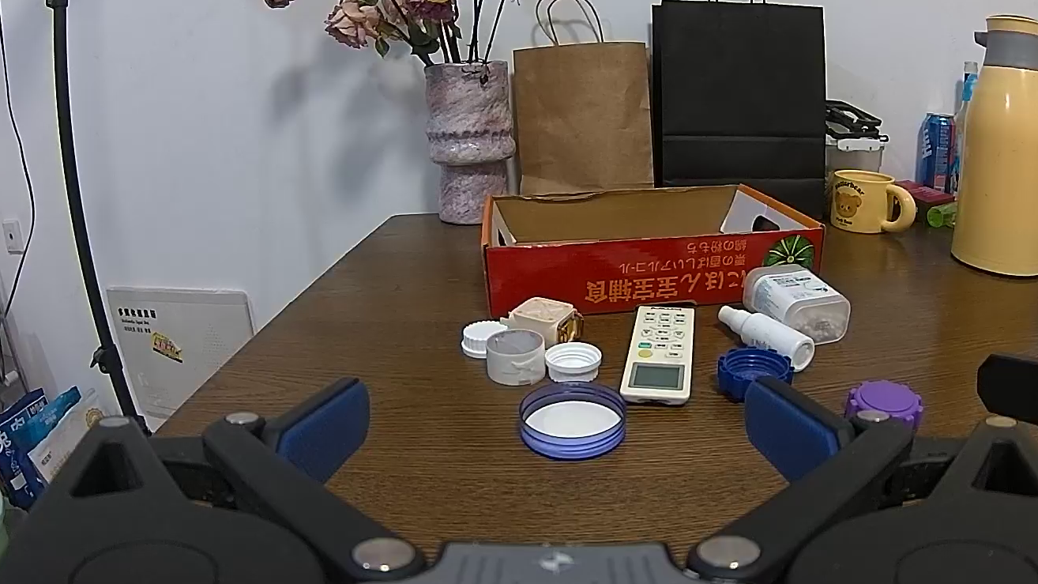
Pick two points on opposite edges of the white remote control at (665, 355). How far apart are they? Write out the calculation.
True span ≈ 4.7 cm
Endpoints: (628, 353), (691, 357)
Apparent span = √((691 − 628)² + (357 − 353)²) = 63 px
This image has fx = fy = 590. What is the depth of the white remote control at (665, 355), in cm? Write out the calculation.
Depth = focal length × true span / apparent span = 590 × 4.7 / 63 = 44.0 cm
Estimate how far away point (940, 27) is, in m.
0.876
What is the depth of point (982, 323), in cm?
46.0
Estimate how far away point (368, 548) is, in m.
0.059
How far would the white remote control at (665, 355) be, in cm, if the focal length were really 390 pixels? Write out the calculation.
Depth = focal length × true span / apparent span = 390 × 4.7 / 63 = 29.1 cm
